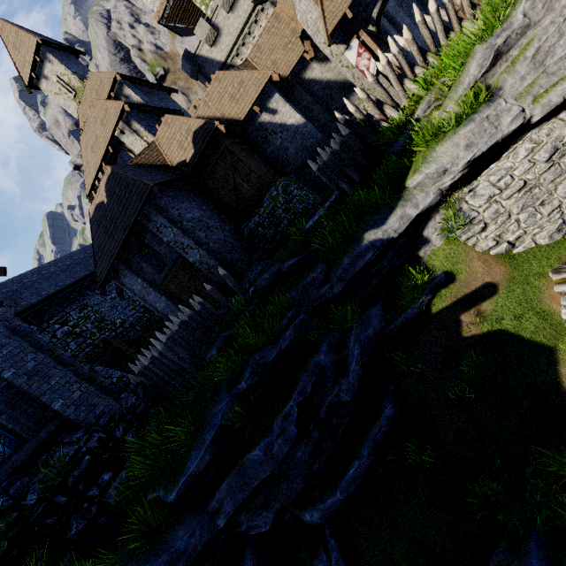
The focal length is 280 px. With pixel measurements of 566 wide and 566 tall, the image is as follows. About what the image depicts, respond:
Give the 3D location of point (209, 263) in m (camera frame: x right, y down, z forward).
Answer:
(-3.49, -0.90, 13.39)

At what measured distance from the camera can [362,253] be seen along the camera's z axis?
813 centimetres

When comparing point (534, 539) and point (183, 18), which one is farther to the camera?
point (183, 18)

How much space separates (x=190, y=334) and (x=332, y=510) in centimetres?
665

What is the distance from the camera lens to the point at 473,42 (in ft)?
24.3

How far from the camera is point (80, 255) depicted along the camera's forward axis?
25.6m

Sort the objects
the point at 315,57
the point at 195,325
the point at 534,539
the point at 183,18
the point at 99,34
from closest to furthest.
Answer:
the point at 534,539 → the point at 195,325 → the point at 315,57 → the point at 183,18 → the point at 99,34

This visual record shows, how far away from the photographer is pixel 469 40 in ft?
24.2

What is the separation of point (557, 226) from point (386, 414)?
6.77 m

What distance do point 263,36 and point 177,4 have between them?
973 inches

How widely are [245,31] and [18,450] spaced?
109ft

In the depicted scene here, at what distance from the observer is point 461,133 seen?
7.47 metres

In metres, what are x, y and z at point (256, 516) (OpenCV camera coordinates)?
(-0.60, 5.20, 6.29)

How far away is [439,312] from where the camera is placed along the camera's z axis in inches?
334

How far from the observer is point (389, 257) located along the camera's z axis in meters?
8.45

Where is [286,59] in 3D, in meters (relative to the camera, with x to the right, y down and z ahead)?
(0.18, -13.13, 16.64)

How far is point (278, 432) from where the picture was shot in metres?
6.03

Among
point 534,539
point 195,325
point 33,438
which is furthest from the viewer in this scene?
point 195,325

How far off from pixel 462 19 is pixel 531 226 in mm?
7104

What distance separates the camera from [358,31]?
1340 cm

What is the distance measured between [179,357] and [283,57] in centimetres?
1779

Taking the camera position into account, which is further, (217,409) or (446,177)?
(446,177)
